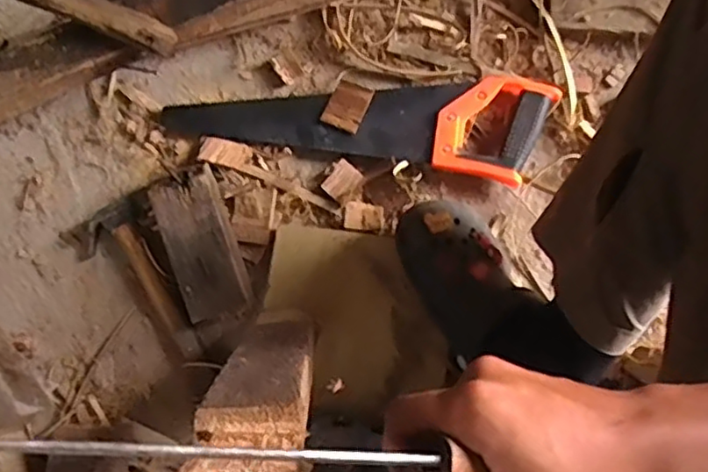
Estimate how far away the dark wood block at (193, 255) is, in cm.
68.1
